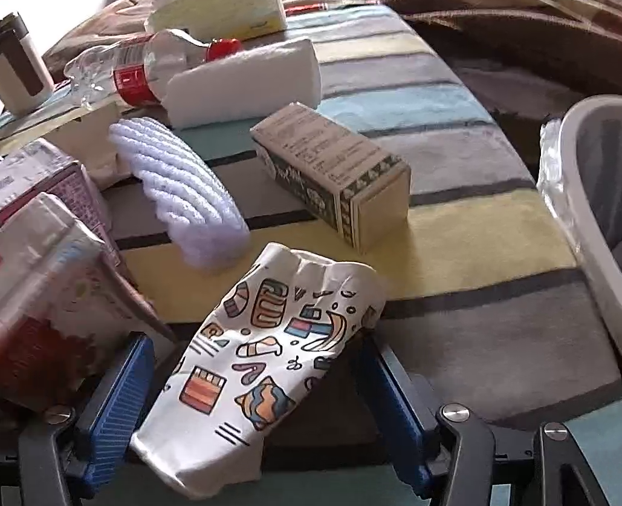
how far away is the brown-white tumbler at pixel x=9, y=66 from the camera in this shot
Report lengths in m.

Roughly 0.281 meters.

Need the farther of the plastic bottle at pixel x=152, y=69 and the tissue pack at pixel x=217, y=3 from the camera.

The tissue pack is further away.

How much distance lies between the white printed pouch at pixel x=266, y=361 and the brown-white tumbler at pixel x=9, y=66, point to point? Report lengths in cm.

That's roughly 44.8 centimeters.

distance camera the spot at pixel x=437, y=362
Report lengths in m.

Somewhere near 0.118 meters.

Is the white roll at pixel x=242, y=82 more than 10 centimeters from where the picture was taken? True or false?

True.

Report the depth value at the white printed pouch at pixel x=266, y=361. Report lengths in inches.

Roughly 3.9 inches.

